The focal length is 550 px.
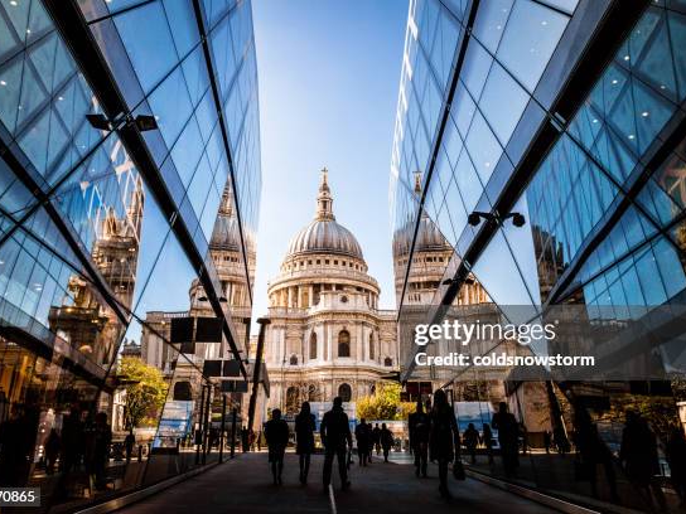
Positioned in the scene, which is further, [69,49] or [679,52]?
[69,49]

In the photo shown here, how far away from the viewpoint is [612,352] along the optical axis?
19.6 ft

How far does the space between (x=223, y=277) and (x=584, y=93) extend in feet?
43.3

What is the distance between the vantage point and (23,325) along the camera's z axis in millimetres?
4166

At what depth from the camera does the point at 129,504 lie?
6795 mm

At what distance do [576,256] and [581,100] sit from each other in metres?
1.81

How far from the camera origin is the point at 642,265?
16.6 ft

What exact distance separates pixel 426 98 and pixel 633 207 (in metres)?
10.6

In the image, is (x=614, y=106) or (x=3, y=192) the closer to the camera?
(x=3, y=192)

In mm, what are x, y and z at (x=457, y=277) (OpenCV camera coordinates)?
(2969, 542, 14299)

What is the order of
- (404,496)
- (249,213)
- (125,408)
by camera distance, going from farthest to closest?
1. (249,213)
2. (404,496)
3. (125,408)

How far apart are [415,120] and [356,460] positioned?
13468 mm

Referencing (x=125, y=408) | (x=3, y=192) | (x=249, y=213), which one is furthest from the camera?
(x=249, y=213)

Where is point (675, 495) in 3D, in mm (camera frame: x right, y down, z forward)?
(2677, 1926, 4466)

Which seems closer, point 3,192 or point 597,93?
point 3,192

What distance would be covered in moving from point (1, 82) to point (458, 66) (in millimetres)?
8912

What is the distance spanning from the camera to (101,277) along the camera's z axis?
617 cm

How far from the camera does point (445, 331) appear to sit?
640 inches

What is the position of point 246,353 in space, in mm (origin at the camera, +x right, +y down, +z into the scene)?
(-5155, 5153, 29060)

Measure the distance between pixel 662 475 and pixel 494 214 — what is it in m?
5.82

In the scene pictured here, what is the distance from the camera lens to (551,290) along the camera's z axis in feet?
25.0

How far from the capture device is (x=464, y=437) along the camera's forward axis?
14.0m

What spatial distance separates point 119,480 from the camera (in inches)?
267
